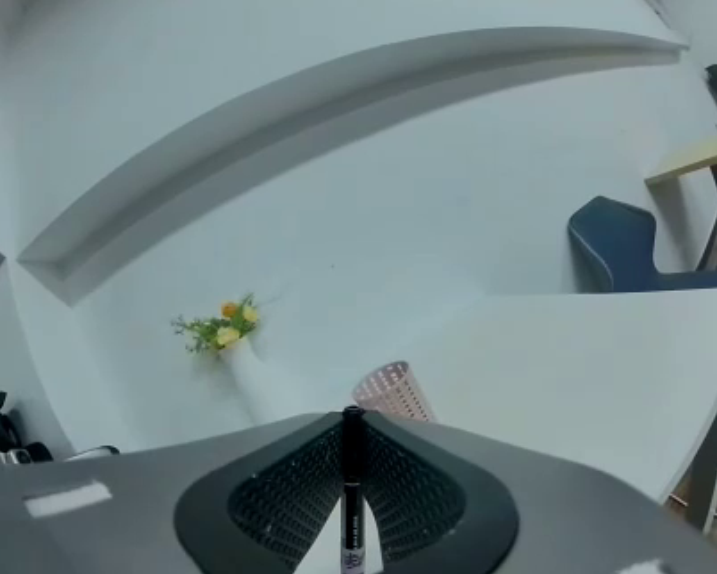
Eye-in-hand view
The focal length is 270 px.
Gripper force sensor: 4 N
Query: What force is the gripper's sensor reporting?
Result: The gripper's force sensor reports 4 N.
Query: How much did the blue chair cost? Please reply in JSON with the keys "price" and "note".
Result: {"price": null, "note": "The photo can't show what the chair cost."}
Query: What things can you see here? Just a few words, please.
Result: Pen, gripper, flowers in a white vase, pink perforated holder, white table, blue chair, wall recess
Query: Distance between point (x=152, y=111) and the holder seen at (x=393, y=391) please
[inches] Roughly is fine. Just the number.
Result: 31
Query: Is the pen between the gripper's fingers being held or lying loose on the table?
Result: It is being held between the gripper's fingers.
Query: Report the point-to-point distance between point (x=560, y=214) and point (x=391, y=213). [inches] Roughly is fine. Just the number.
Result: 24
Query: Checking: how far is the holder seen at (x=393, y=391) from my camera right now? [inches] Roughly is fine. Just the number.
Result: 12
